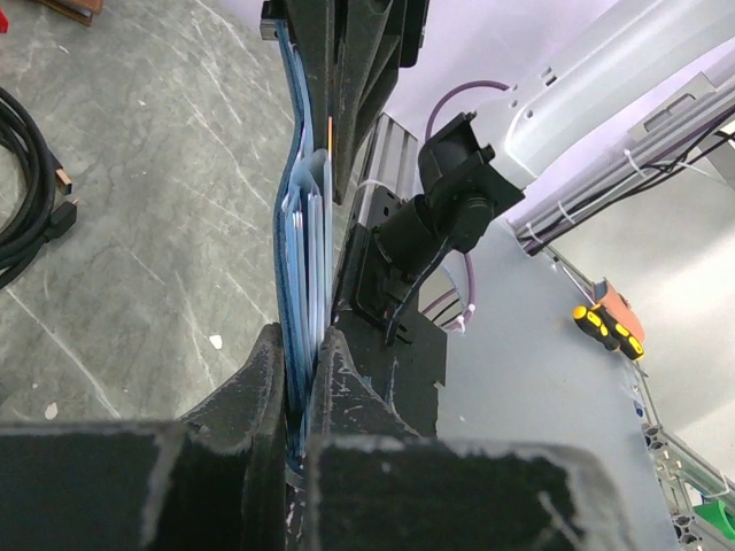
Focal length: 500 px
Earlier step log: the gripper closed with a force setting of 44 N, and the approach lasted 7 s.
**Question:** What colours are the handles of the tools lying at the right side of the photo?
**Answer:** Yellow and black

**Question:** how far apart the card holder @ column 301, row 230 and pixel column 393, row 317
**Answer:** about 28.1 centimetres

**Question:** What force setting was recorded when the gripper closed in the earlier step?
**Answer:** The recorded force setting was 44 N.

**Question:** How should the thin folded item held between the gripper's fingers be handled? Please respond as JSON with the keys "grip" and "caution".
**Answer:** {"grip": "Hold it gently but securely between the fingers", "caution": "Keep it steady so that the flat inserts do not slip out"}

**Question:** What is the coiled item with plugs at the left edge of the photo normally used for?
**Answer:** Connecting electronic devices

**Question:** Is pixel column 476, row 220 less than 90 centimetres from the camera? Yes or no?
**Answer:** yes

